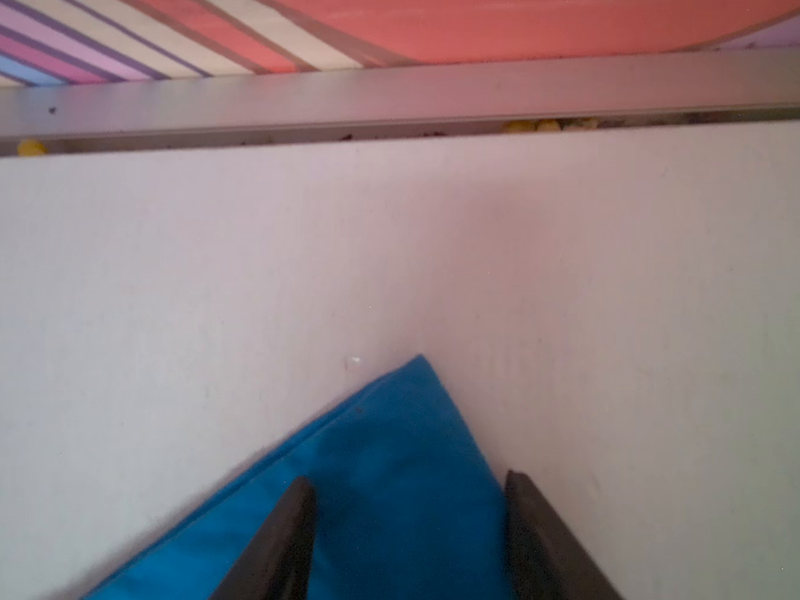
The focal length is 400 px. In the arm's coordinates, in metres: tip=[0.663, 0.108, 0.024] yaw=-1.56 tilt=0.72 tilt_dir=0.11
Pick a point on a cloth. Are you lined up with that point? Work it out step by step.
Cloth: at (408, 564)
Where the gripper would land if lowered vertically: (398, 498)
Gap right in the image ≈ 0.003 m
Gap up in the image ≈ -0.013 m
Image right, in the arm's axes = (cos(yaw), sin(yaw)) = (cos(-1.56), sin(-1.56)) = (0.011, -1.000)
Image up, in the arm's axes = (-sin(yaw), cos(yaw)) = (1.000, 0.011)
Move = gap right × image right + gap up × image up = 0.003 × (0.011, -1.000) + (-0.013) × (1.000, 0.011) = (-0.013, -0.003) m
Goal = tip + move = (0.663, 0.108) + (-0.013, -0.003) = (0.650, 0.105) m
Distance to move = √((-0.013)² + (-0.003)²) = 0.013 m
Lined up (within 0.02 m)? 0.013 < 0.02, so yes
